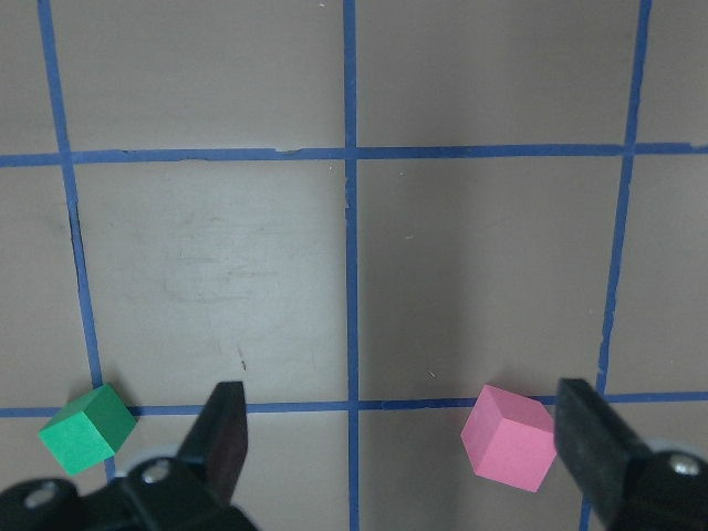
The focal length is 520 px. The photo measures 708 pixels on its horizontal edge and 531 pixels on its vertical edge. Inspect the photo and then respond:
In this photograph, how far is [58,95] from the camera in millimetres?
418

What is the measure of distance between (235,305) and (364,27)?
0.261 meters

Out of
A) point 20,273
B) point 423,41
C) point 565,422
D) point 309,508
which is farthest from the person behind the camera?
point 309,508

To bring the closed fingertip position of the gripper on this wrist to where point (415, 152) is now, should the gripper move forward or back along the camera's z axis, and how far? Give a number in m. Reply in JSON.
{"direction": "forward", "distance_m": 0.279}

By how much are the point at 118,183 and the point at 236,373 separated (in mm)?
198

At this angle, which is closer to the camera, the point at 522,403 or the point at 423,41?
the point at 423,41

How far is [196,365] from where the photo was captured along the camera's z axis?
1.577 feet

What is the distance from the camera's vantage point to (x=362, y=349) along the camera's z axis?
481mm

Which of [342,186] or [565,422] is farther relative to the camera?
[342,186]

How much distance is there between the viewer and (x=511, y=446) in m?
0.442

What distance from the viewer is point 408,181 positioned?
44.4 cm

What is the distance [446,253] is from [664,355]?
0.777 feet

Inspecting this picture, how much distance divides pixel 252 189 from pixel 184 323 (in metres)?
0.139

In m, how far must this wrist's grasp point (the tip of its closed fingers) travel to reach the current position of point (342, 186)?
0.304

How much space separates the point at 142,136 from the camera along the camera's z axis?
0.428m

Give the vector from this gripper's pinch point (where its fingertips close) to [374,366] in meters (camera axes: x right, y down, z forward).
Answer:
(-0.001, 0.058, 0.327)

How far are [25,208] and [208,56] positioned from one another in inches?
8.02

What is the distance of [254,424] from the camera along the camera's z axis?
19.59 inches

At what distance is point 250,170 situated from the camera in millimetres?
438

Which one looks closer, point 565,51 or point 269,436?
point 565,51

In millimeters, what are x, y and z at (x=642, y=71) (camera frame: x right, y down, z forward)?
(231, -159, 427)

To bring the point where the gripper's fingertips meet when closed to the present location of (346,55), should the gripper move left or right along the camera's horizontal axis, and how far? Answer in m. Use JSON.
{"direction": "left", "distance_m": 0.024}

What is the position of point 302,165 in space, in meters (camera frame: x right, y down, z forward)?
(-0.051, -0.083, 0.438)

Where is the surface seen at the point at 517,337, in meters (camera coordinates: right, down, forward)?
(0.144, 0.069, 0.483)

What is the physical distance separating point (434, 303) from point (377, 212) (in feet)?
0.323

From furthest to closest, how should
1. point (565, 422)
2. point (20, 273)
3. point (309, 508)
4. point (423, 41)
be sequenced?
1. point (309, 508)
2. point (20, 273)
3. point (423, 41)
4. point (565, 422)

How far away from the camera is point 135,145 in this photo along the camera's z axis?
16.91 inches
